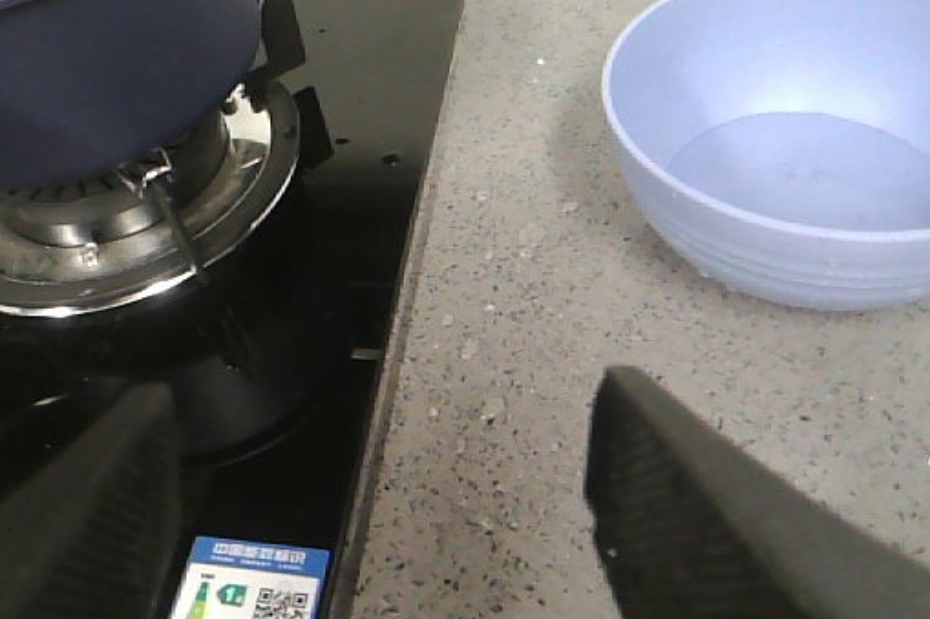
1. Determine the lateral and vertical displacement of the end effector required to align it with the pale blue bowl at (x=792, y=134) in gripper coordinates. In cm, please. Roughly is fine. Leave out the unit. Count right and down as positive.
(17, 4)
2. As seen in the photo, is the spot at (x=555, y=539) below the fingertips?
yes
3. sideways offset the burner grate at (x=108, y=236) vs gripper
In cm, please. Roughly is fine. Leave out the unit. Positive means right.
-12
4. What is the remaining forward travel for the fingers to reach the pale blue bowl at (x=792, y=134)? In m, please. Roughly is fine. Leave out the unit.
0.26
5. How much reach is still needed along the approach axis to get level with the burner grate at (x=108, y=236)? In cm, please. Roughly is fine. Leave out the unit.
26
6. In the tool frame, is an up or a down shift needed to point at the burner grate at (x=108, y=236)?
down
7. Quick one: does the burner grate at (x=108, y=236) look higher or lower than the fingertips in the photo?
higher
